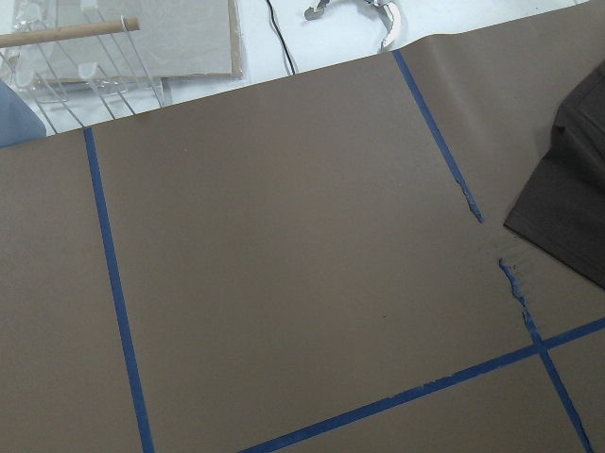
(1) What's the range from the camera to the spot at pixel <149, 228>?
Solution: 48.7 centimeters
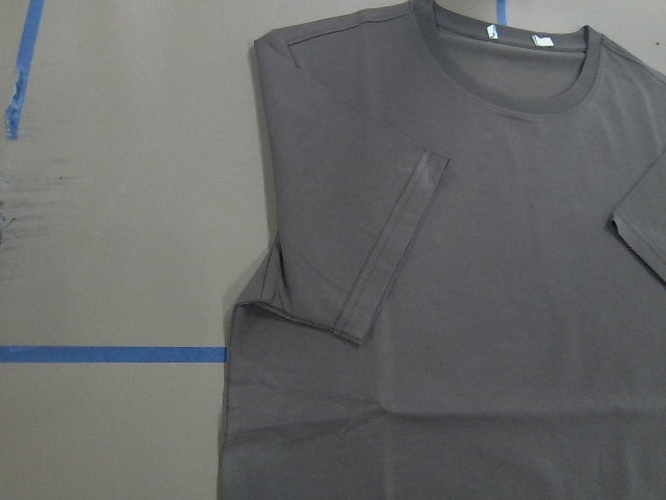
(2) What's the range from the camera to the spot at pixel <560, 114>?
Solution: 44.6 centimeters
